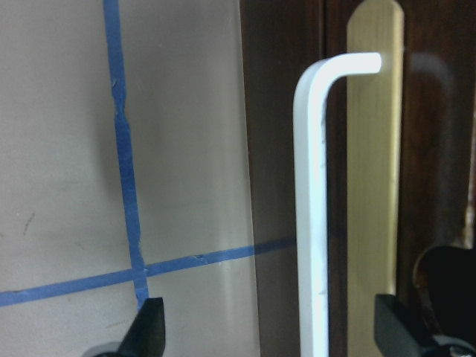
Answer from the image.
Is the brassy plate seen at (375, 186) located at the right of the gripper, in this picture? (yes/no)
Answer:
Yes
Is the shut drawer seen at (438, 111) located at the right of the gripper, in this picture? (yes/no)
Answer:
Yes
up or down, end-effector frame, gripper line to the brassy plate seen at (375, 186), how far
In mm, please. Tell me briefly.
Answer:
Roughly 57 mm up.
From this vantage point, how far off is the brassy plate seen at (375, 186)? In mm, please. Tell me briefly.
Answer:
141 mm from the camera.
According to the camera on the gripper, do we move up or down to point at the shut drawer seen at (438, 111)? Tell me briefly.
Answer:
That's a move up.
